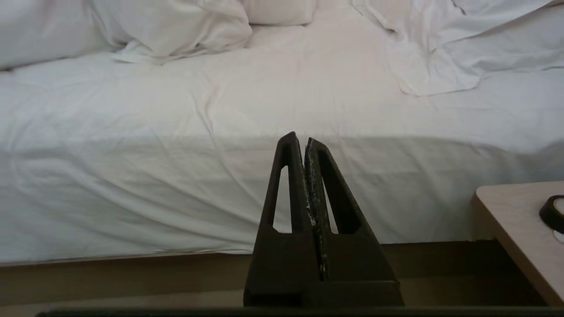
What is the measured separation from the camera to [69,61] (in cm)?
55.8

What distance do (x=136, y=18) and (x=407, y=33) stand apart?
51.8 cm

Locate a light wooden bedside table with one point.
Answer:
(515, 229)

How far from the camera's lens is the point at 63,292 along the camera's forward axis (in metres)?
0.80

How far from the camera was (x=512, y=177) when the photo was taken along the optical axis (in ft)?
1.38

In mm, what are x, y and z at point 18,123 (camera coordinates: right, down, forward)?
(-375, -51, 406)

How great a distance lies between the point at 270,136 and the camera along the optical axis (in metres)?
0.40

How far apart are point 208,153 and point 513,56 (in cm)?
49.2

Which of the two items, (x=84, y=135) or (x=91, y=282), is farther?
(x=91, y=282)

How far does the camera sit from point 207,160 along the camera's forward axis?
15.94 inches

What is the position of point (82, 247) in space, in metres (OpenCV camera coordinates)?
(-0.342, 0.151, 0.487)

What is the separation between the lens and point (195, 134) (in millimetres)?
399

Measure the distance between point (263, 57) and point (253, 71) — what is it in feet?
0.22

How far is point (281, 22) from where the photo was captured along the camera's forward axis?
0.71 metres

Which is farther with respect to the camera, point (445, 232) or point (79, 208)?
point (445, 232)

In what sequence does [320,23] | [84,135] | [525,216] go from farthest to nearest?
1. [320,23]
2. [84,135]
3. [525,216]

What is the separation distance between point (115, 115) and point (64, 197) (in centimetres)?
15.2

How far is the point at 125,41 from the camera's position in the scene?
61.4 cm
